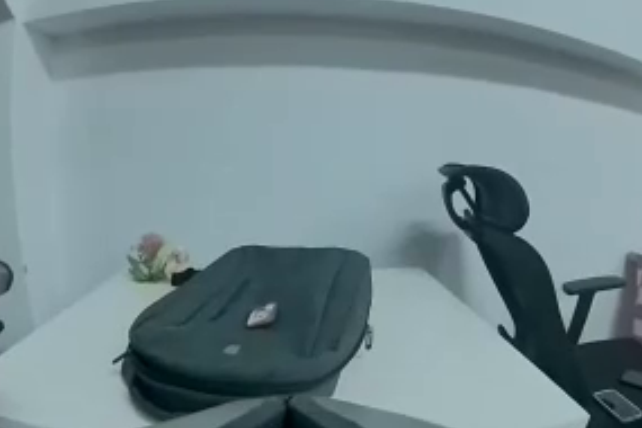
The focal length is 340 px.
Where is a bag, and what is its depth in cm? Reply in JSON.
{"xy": [194, 352], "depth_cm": 37.5}
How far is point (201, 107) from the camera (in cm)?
95.3
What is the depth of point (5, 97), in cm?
74.0
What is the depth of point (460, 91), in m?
0.985
